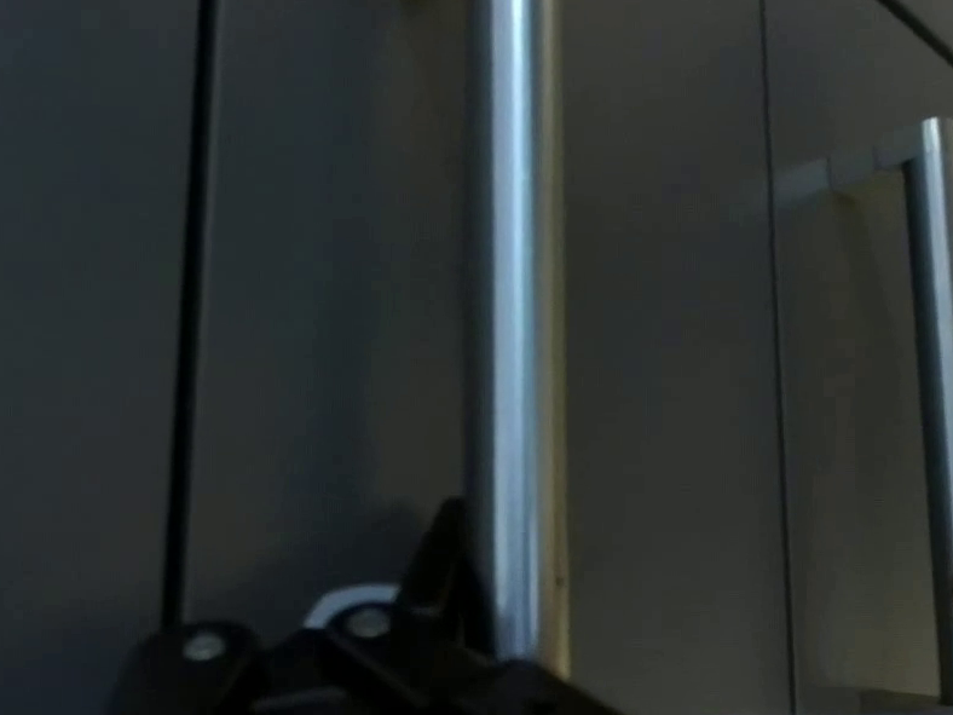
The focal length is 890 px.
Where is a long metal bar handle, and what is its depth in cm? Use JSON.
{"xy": [515, 466], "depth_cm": 12.9}
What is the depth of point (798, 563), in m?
0.241
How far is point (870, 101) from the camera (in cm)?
30.2
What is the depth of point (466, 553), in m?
0.132
